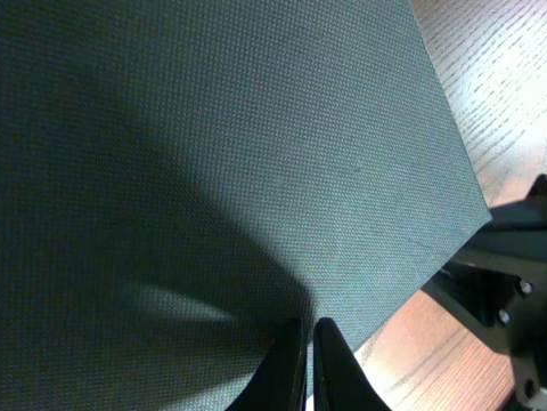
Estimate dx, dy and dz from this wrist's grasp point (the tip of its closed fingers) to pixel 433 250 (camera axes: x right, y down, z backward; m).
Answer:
(0.043, -0.020, -0.018)

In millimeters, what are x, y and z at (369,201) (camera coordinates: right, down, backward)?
(26, -1, -99)

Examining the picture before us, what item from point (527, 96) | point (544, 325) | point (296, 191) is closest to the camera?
point (296, 191)

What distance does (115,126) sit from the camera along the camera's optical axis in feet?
0.241

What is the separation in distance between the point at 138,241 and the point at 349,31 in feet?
0.224

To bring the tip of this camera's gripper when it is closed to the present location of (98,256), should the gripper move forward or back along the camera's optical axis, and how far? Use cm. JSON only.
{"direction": "back", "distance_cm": 1.9}

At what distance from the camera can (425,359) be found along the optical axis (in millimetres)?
261

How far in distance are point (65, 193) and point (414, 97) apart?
0.285 ft

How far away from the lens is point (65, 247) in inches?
2.89

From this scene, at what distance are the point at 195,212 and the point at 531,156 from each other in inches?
11.50

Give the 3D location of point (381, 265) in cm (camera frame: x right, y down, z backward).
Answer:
(3.1, 1.7, -10.4)

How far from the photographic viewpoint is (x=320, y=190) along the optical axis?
3.64 inches

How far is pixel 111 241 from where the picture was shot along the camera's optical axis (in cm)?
7.6

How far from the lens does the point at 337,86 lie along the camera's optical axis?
90 mm

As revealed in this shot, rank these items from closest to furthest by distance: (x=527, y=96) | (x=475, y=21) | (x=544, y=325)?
(x=544, y=325), (x=475, y=21), (x=527, y=96)

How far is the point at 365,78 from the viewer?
0.303 feet

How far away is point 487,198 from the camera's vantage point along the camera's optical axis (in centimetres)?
25.8

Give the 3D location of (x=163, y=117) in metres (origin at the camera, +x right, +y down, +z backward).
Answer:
(-0.022, -0.018, -0.076)

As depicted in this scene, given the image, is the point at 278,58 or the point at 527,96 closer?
the point at 278,58

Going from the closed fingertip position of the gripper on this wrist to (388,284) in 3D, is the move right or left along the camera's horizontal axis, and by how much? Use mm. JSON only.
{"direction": "right", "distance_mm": 26}

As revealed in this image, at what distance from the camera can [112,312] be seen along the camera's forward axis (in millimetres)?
79

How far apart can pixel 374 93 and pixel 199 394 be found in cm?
8.6

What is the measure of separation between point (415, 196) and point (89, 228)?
3.26 inches

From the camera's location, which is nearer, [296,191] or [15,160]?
[15,160]

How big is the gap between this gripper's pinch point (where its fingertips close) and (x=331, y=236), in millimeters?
27

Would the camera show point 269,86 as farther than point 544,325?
No
